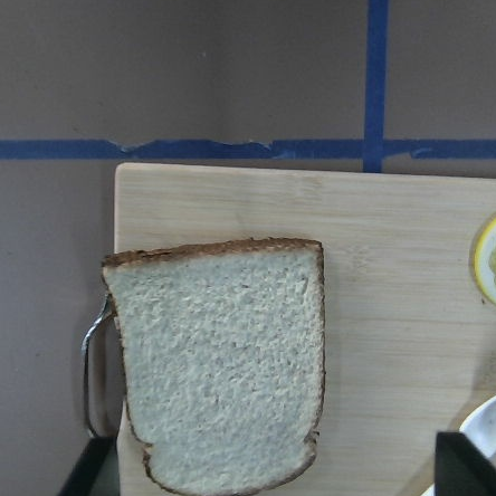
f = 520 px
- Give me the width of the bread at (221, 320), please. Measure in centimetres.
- roughly 9.2 centimetres
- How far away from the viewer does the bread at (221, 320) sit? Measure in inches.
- roughly 9.3 inches
